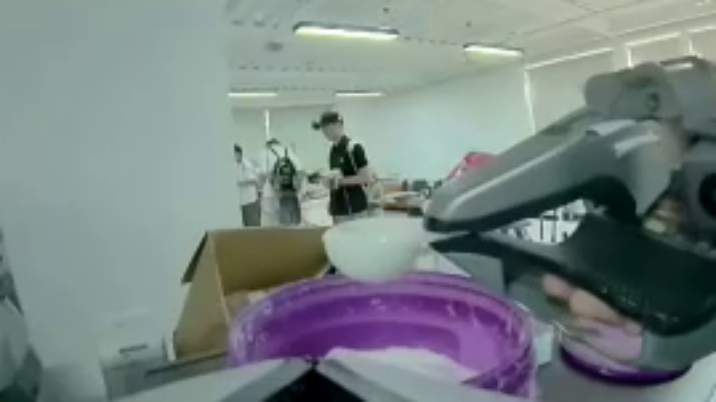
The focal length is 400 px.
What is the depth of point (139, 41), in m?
1.28
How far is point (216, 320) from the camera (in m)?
0.78
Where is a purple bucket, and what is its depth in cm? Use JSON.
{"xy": [445, 315], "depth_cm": 25.7}
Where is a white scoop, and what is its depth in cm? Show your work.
Pixel: (368, 248)
Endpoints: (329, 254), (429, 244)
Size in the image = √((429 − 329)² + (254 − 244)²) = 100 px
Real size ≈ 4.4 cm
Depth = focal length × real size / size in the image = 400 × 4.4 / 100 = 17.6 cm
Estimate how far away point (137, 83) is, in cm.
127.8
